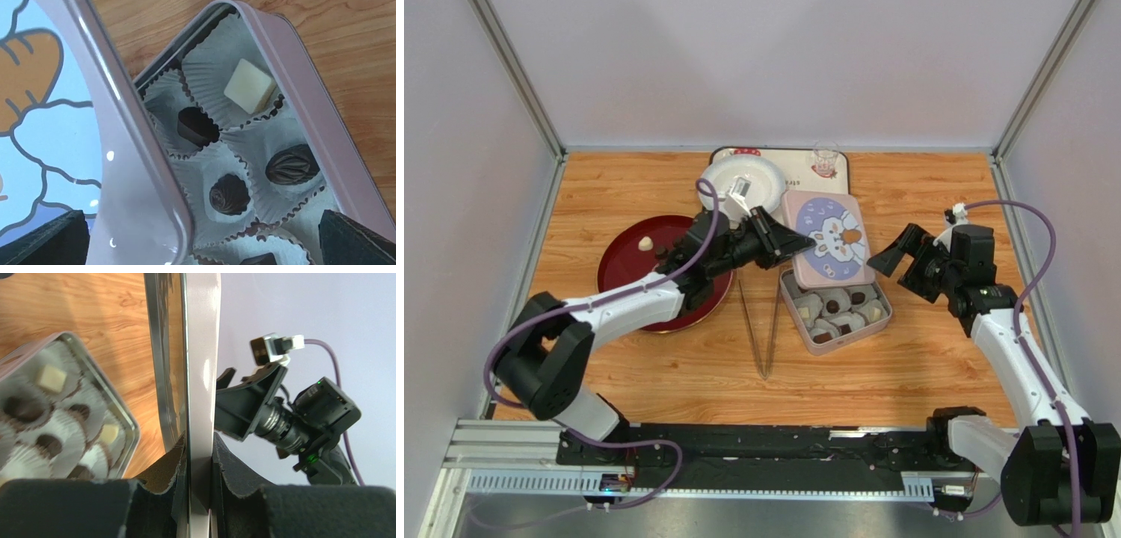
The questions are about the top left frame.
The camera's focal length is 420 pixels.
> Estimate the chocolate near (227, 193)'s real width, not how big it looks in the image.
approximately 2.9 cm
